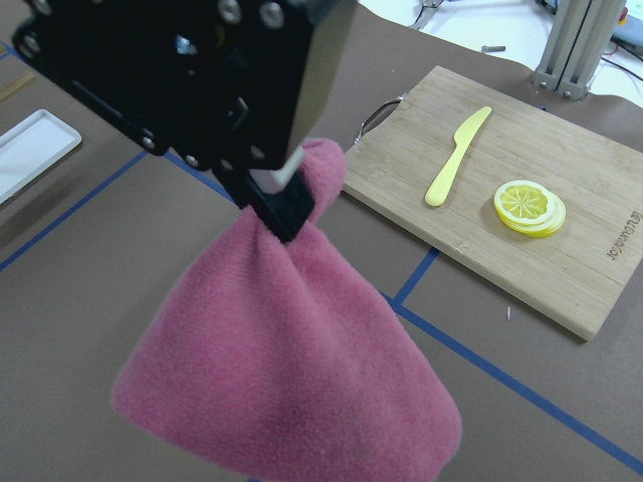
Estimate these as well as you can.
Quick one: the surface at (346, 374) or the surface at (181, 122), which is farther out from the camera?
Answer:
the surface at (346, 374)
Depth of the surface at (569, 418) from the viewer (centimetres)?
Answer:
about 40.3 cm
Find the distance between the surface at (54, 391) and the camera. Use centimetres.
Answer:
about 46.5 cm
